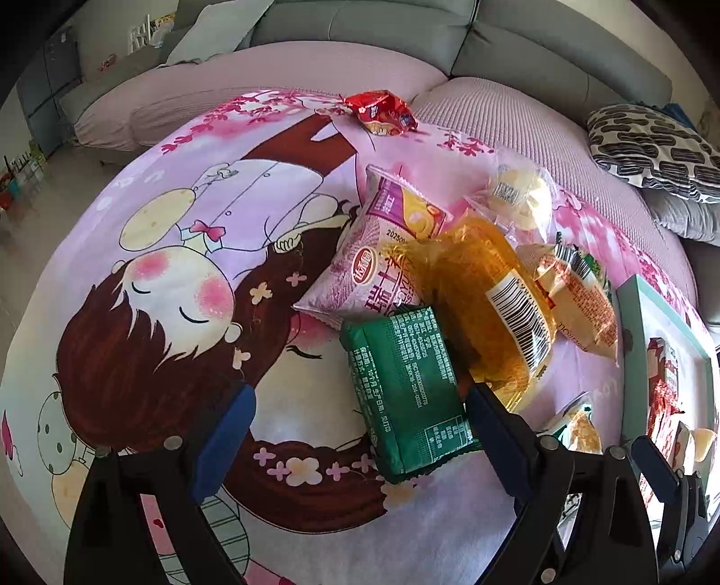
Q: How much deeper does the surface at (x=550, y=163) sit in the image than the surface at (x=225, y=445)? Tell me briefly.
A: The surface at (x=550, y=163) is farther by 8.1 inches.
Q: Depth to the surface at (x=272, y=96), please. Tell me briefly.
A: Estimated at 10.9 inches.
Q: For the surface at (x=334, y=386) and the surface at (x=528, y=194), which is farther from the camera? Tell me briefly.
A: The surface at (x=528, y=194), I'd say.
